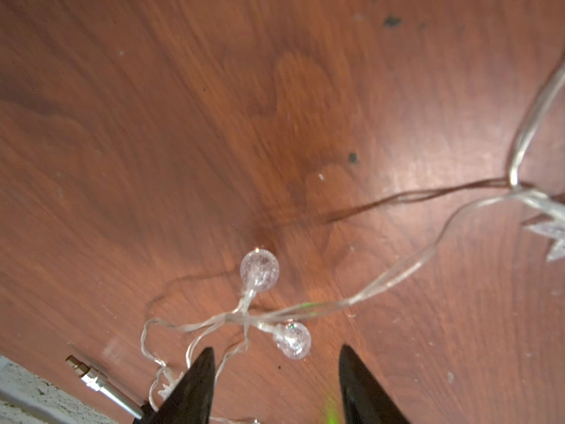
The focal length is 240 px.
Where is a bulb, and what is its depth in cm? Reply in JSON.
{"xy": [292, 334], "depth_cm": 13.4}
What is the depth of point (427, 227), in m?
0.087
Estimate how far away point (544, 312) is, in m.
0.099
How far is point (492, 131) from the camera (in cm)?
6.7
